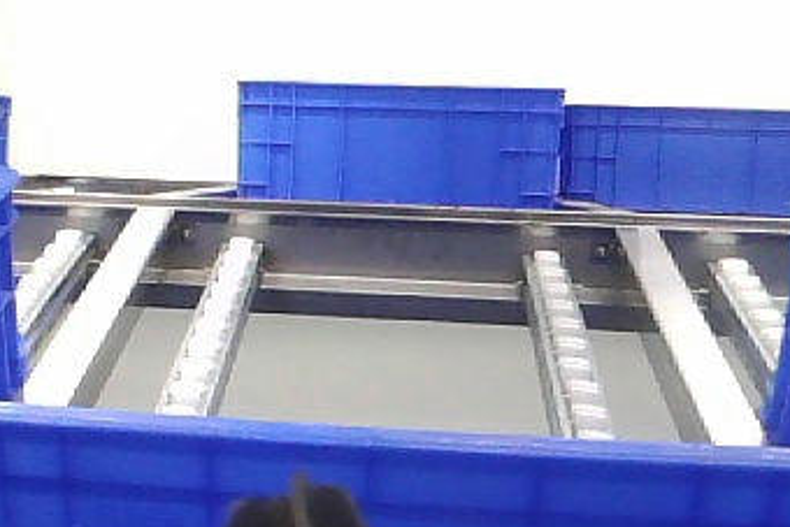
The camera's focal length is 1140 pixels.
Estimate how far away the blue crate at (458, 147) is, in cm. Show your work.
True size ≈ 41.7 cm
Opposite edges: (241, 141), (559, 148)
Size in the image = √((559 - 241)² + (148 - 141)²) = 318 px
Distance from the camera = focal length × true size / size in the image = 1140 × 41.7 / 318 = 149.5 cm
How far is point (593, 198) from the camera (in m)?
1.806
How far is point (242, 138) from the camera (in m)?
1.524
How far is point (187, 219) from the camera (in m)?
1.165
